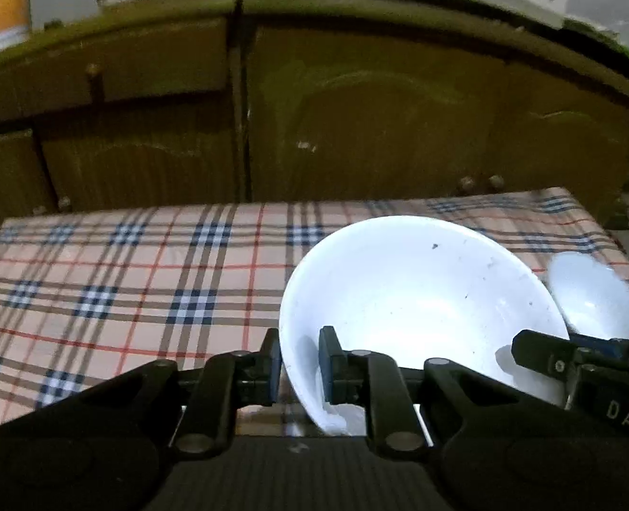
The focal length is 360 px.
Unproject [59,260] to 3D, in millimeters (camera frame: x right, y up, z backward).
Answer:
(-286, -5, -327)

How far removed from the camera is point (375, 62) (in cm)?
43.8

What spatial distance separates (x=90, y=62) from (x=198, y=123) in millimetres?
200

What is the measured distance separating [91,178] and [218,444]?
63.0 centimetres

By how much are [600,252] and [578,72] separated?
0.988 feet

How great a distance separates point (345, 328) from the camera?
19.8cm

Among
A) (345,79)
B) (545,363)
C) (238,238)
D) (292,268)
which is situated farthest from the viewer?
(345,79)

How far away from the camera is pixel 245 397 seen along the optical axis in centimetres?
10.2

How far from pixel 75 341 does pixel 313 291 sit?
0.230 meters

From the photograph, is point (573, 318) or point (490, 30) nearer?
point (573, 318)

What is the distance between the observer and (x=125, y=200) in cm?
56.8

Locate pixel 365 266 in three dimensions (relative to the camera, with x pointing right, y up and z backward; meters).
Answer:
(0.030, -0.006, -0.207)

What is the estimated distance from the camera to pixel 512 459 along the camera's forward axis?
0.049m

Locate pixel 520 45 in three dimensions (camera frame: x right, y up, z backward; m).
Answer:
(0.312, 0.312, -0.400)

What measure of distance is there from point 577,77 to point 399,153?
36.2 cm

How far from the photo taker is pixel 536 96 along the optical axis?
0.454m

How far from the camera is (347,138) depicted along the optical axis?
51.2 centimetres

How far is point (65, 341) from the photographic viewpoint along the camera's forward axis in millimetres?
253

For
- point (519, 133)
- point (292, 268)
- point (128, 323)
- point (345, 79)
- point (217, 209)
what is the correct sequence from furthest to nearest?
point (519, 133)
point (345, 79)
point (217, 209)
point (292, 268)
point (128, 323)

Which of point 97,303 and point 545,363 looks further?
point 97,303

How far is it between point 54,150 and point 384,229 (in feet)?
1.981

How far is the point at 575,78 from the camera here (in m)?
0.425
